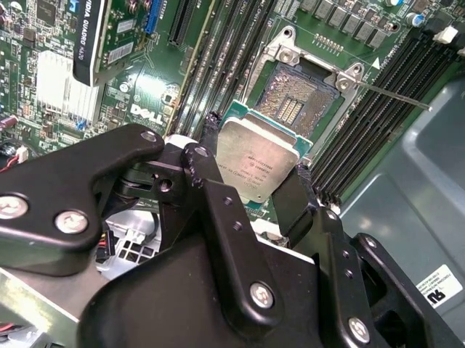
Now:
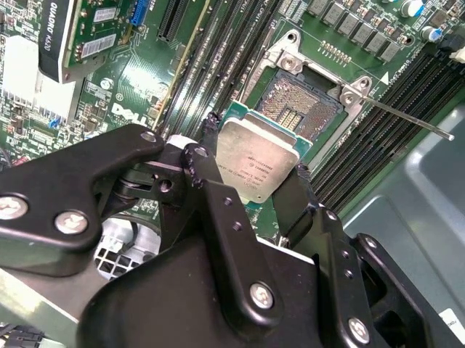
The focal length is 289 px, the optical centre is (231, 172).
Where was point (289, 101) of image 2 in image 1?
[289, 91]
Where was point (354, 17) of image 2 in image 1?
[342, 10]
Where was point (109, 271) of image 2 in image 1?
[134, 261]
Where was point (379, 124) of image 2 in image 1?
[374, 106]
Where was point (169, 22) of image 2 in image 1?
[178, 28]
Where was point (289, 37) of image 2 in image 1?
[285, 33]
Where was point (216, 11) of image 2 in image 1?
[219, 15]
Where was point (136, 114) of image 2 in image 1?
[153, 113]
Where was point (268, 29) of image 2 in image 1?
[265, 27]
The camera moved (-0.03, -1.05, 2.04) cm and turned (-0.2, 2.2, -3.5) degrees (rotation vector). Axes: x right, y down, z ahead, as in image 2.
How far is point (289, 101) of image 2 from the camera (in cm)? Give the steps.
In image 1: (289, 91)
Lens distortion: small
With the camera's turn undone = (289, 91) rotated by (0.2, -2.2, 3.5) degrees = (282, 94)
Disparity in x = 282 − 289 = -7 px, too small to triangulate
Estimated depth ≈ 19.1 cm
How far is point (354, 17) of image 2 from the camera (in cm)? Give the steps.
In image 1: (342, 10)
Lens distortion: small
With the camera's turn undone = (342, 10) rotated by (0.2, -2.2, 3.5) degrees = (339, 18)
Disparity in x = 339 − 354 = -15 px
Pixels from centre = 339 − 231 = 108 px
Depth = (focal length × move right − pixels from centre × move ahead) / disparity = (289 × (-0.03) − 108 × 2.04) / (-15) = (-8.67 − 220.32) / (-15) = -228.99 / (-15) = 15.3 cm
